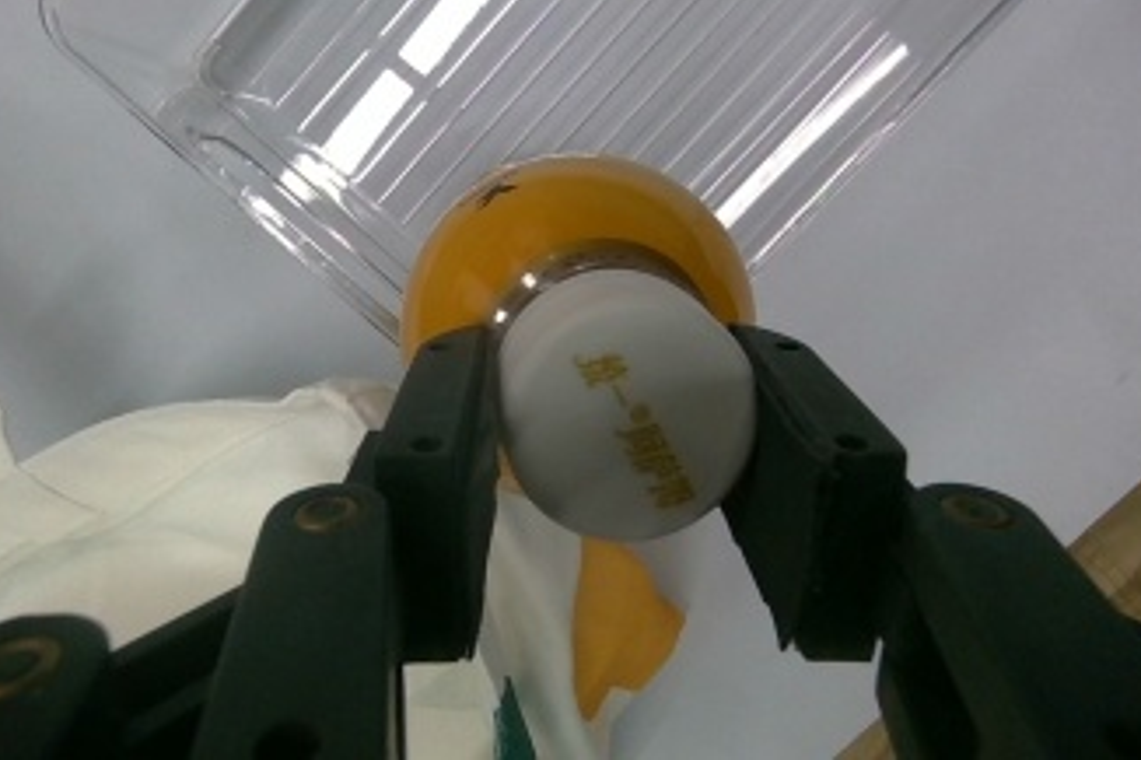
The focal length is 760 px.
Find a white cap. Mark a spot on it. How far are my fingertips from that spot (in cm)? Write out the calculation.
Where the fingertips would meet: pixel (600, 390), depth ≈ 11.4 cm
White cap: pixel (624, 372), depth ≈ 8.9 cm
Ahead = object depth - fingertip depth = 8.9 - 11.4 = -2.5 cm
Right of the fingertips ≈ 0.1 cm
Down from the fingertips ≈ -0.4 cm
Total distance = √(ahead² + right² + down²) = √((-2.5)² + 0.1² + (-0.4)²) = 2.5 cm
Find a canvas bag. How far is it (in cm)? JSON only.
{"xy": [99, 530], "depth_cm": 22.4}
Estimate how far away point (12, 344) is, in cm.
25.0
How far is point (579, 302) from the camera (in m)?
0.09
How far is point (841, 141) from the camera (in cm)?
24.7
